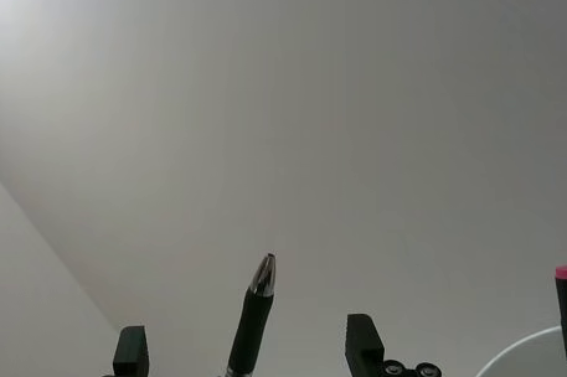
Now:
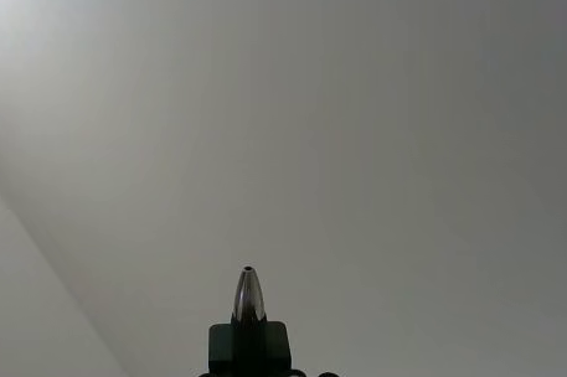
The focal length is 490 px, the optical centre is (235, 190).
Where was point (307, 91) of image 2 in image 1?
[300, 68]
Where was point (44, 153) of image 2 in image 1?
[47, 144]
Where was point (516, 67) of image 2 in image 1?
[489, 35]
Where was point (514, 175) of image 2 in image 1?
[492, 134]
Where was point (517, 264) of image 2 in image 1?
[499, 217]
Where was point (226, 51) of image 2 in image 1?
[223, 34]
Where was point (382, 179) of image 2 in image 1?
[373, 146]
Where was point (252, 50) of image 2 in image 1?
[248, 32]
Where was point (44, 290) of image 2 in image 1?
[52, 279]
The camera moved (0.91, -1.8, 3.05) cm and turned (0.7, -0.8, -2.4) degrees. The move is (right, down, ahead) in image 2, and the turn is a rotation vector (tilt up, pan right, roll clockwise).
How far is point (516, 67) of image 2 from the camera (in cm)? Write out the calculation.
In image 1: (489, 35)
Lens distortion: small
Corrected for the turn = (489, 35) rotated by (-0.7, 0.8, 2.4) degrees = (503, 51)
Shift in y = 51 − 67 = -16 px
Pixels from centre = 51 − 190 = -139 px
Depth = (focal length × move down − pixels from centre × move ahead) ÷ shift = (490 × (-1.8) − (-139) × 3.05) ÷ (-16) = (-882 − (-423.95)) ÷ (-16) = -458.05 ÷ (-16) = 28.6 cm
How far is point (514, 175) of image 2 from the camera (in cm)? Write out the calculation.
In image 1: (492, 134)
Lens distortion: small
Corrected for the turn = (492, 134) rotated by (-0.7, 0.8, 2.4) degrees = (502, 151)
Shift in y = 151 − 175 = -24 px
Pixels from centre = 151 − 190 = -39 px
Depth = (focal length × move down − pixels from centre × move ahead) ÷ shift = (490 × (-1.8) − (-39) × 3.05) ÷ (-24) = (-882 − (-118.95)) ÷ (-24) = -763.05 ÷ (-24) = 31.8 cm
